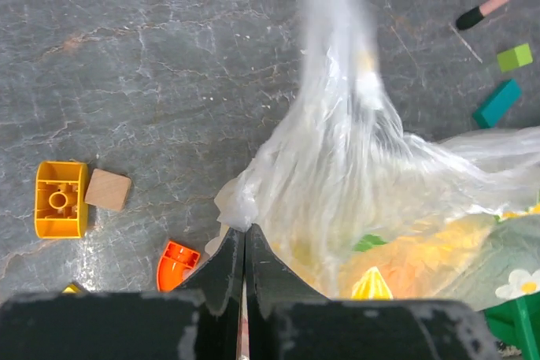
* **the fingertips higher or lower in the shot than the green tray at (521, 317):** higher
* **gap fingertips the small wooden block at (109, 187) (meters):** 0.18
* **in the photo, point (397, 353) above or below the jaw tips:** below
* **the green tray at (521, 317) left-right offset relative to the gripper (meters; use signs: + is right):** 0.30
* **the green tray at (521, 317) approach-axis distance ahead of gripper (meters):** 0.05
